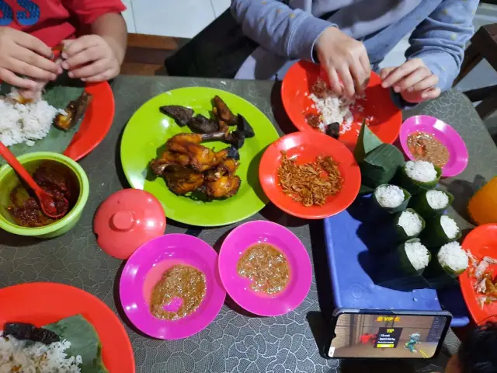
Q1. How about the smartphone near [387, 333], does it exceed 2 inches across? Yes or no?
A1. yes

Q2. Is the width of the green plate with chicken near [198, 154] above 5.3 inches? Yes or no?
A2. yes

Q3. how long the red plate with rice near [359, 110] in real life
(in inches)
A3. Based on the photo, the length of the red plate with rice near [359, 110] is estimated at 8.5 inches.

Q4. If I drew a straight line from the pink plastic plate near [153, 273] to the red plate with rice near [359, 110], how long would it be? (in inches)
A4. The distance separating the pink plastic plate near [153, 273] and the red plate with rice near [359, 110] is roughly 18.2 inches.

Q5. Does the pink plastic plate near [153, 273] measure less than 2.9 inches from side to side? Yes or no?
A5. no

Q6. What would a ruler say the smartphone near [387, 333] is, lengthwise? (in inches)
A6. The true length of the smartphone near [387, 333], not its pixel size, is 5.9 inches.

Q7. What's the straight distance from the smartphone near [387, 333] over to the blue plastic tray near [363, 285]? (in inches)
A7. The distance from the smartphone near [387, 333] to the blue plastic tray near [363, 285] is 3.2 inches.

